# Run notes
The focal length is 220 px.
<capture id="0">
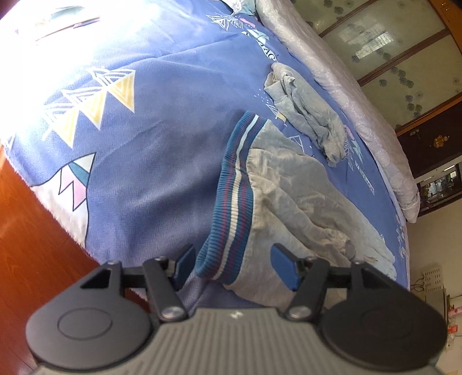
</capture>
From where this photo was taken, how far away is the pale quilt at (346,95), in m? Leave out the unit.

0.809

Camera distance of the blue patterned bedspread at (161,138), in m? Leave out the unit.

0.225

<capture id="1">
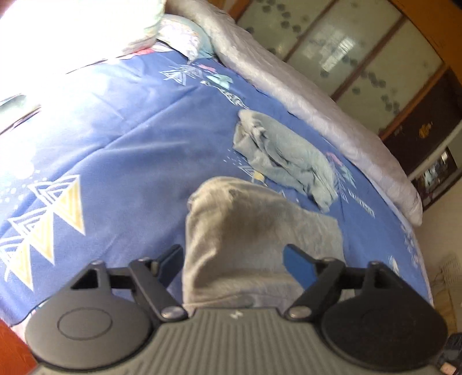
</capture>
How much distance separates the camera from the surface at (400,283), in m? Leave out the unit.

0.064

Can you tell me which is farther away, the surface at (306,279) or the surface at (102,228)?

surface at (102,228)

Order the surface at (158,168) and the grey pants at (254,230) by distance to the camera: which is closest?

grey pants at (254,230)

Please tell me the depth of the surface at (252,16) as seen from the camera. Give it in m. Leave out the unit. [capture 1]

1.583

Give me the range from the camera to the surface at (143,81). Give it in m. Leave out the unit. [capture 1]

0.409

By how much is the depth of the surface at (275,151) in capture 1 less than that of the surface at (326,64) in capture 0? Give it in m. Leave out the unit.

0.388

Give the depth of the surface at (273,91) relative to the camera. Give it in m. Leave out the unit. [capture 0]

0.419

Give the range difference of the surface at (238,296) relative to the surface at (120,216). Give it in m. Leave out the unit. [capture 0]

0.045

